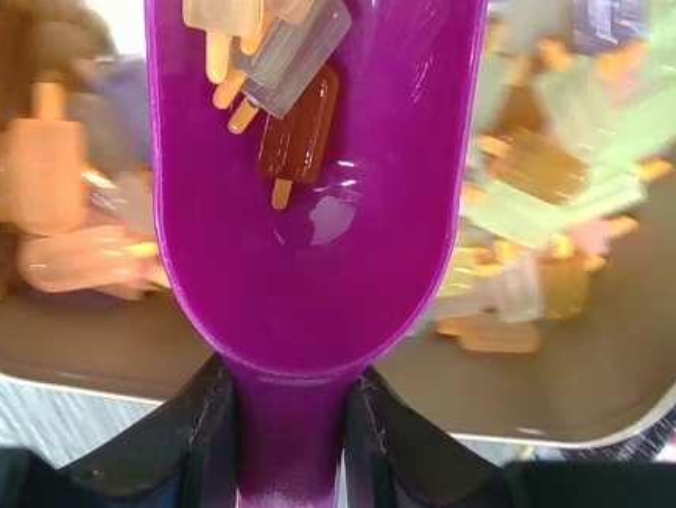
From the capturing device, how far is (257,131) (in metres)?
0.123

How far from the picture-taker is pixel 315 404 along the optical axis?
114 millimetres

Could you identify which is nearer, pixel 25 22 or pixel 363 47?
pixel 363 47

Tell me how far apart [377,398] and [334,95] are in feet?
0.191

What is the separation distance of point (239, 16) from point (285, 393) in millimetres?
68

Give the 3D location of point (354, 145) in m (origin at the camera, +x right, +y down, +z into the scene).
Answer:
(0.003, -0.022, 0.125)

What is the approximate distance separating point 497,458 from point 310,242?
0.202 metres

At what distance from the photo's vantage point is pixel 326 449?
119mm

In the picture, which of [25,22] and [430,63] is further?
[25,22]

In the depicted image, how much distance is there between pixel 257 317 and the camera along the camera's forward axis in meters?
0.119

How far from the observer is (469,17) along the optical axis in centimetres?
10.8

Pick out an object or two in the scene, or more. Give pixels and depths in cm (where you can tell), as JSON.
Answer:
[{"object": "purple scoop", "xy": [304, 203], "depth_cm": 12.7}, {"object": "tray", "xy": [507, 387]}]

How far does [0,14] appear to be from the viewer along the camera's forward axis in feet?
0.499

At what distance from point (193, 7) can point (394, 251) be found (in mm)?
57

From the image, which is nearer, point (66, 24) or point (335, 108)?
point (335, 108)

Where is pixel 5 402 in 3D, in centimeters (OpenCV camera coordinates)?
(-12.0, 5.4, 21.0)

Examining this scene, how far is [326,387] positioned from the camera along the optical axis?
0.113 m

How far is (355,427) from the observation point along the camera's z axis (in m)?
0.099
